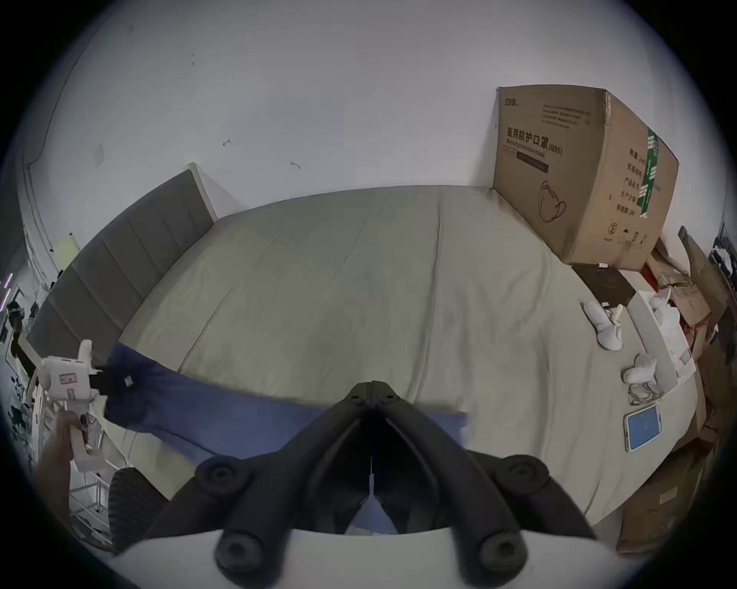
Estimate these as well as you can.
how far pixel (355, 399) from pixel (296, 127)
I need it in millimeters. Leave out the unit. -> 1059
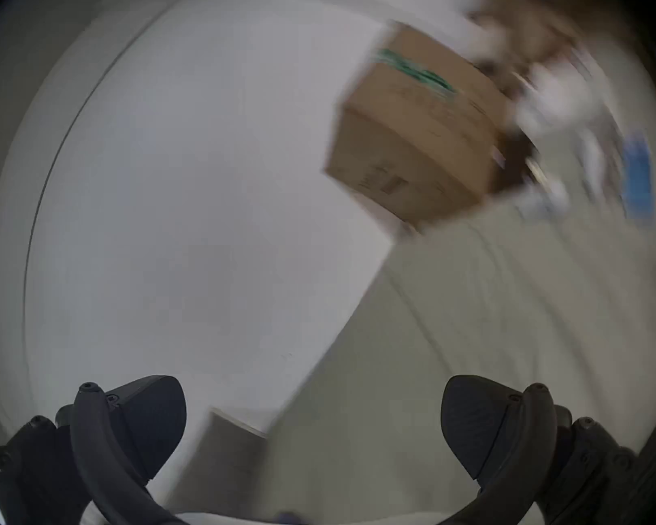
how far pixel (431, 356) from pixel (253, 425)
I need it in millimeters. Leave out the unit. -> 1261
